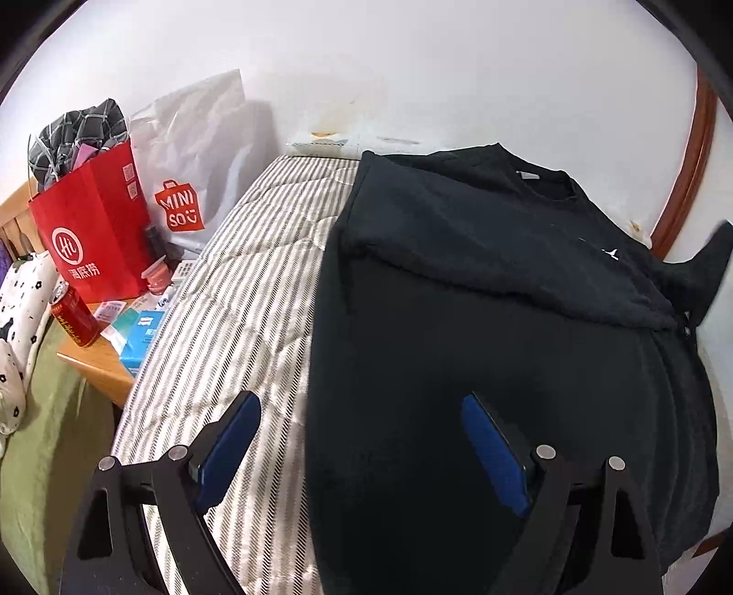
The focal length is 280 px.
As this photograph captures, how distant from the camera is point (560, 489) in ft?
0.171

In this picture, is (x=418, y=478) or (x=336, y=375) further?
(x=336, y=375)

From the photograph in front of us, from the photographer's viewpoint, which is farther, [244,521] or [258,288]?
[258,288]

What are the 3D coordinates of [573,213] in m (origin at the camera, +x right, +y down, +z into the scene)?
(0.376, -0.184, 0.377)

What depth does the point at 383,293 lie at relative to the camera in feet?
0.696

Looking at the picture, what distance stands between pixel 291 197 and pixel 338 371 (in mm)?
239

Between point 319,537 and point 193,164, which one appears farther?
point 193,164

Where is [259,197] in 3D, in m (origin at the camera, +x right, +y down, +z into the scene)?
(-0.130, -0.148, 0.312)

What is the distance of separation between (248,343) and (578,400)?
250 millimetres

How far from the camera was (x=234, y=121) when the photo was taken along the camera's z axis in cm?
33.2

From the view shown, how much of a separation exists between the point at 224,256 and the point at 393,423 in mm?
203

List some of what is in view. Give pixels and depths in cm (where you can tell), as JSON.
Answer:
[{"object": "black sweatshirt", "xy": [480, 329], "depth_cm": 19.9}, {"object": "wooden side table", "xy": [100, 361]}, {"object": "red paper bag", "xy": [92, 228]}, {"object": "white Miniso bag", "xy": [197, 170], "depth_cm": 33.6}, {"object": "red can", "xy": [75, 316]}, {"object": "striped mattress", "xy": [257, 292], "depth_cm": 20.9}]

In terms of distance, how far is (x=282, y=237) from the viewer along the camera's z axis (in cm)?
25.9

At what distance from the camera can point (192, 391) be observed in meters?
0.150

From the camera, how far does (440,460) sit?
13.7 centimetres

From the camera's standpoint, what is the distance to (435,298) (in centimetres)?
21.4

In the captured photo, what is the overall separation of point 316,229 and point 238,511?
0.251 meters

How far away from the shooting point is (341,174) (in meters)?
0.370
